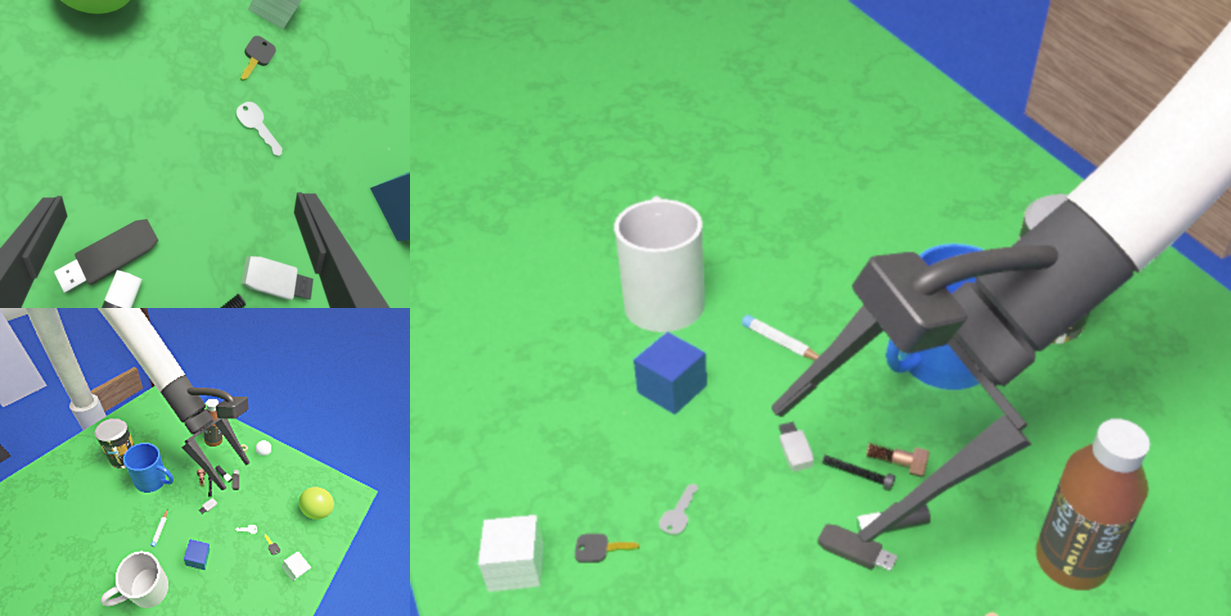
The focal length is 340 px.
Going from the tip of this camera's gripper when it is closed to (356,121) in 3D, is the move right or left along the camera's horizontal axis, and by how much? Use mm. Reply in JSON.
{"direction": "right", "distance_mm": 125}

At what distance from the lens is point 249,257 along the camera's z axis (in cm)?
19.9

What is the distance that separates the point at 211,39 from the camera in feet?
0.835

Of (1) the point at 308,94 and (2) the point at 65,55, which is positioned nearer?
(2) the point at 65,55

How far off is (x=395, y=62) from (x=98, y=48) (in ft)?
0.784

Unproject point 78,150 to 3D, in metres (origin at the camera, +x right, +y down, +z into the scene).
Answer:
(-0.075, -0.002, 0.205)

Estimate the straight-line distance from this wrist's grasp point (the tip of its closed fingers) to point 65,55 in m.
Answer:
0.143

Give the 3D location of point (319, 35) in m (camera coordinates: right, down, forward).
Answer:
(0.093, -0.096, 0.280)

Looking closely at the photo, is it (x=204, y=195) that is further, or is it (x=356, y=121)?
(x=356, y=121)

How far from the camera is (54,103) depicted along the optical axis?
8.34 inches

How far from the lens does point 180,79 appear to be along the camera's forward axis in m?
0.237

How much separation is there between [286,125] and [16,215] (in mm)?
178

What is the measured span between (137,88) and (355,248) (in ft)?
0.580

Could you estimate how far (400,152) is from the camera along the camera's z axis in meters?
0.259

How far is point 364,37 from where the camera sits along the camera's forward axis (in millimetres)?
291

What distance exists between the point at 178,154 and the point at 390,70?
196 mm

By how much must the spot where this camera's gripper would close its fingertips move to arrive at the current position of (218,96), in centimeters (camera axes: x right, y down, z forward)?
(2.0, -6.1, 9.9)

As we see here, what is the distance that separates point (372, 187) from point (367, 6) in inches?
6.71

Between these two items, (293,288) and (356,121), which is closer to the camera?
(293,288)

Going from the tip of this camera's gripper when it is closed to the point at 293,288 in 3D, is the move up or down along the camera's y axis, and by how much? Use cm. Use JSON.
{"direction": "down", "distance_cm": 5.6}

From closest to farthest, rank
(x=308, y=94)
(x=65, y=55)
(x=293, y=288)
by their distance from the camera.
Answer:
(x=293, y=288), (x=65, y=55), (x=308, y=94)

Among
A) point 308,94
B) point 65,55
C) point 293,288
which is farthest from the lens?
point 308,94

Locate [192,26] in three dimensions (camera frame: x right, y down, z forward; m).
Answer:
(-0.009, -0.095, 0.255)

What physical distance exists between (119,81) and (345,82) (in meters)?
0.171

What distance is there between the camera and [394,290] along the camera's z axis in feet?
0.723

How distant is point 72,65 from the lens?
22.3cm

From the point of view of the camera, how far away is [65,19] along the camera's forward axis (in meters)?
0.233
